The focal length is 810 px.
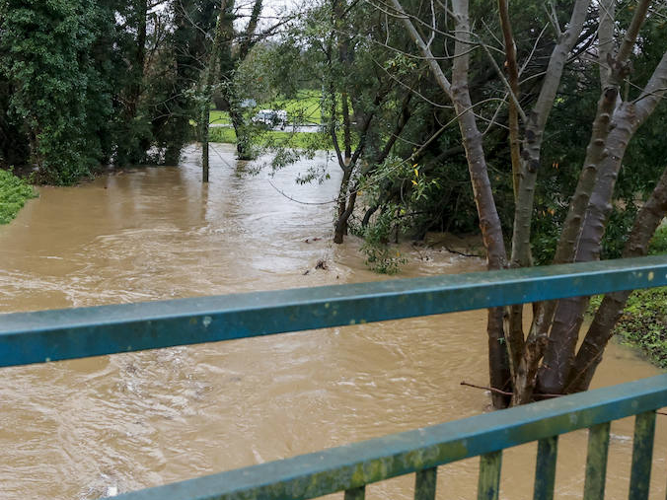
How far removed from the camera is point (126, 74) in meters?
21.5

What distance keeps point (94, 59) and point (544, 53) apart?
1299cm

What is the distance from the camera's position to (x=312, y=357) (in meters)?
8.16

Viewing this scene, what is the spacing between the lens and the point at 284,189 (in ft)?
70.1

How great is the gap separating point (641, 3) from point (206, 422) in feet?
14.1

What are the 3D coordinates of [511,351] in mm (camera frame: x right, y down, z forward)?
(1284, 730, 6174)

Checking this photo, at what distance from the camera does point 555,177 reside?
11.3 m

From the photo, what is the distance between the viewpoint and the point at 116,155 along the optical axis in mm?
22078

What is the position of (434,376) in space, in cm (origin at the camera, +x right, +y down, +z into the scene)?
(94, 119, 798)

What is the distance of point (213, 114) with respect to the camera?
26006mm

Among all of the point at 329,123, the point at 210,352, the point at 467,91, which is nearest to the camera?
the point at 467,91

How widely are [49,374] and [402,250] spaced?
7.09 m

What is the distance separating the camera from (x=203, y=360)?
7909 mm

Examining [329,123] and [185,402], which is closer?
[185,402]

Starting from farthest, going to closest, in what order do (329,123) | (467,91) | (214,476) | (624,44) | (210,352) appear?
(329,123)
(210,352)
(467,91)
(624,44)
(214,476)

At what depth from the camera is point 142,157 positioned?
910 inches

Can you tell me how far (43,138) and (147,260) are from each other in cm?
794

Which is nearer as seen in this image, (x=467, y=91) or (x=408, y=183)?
(x=467, y=91)

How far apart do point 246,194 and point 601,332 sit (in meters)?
14.6

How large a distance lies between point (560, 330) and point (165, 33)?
18.6m

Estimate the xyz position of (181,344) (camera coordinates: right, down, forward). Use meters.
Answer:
(-0.19, 0.11, 0.99)

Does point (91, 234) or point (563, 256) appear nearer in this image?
point (563, 256)

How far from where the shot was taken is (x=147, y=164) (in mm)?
23756
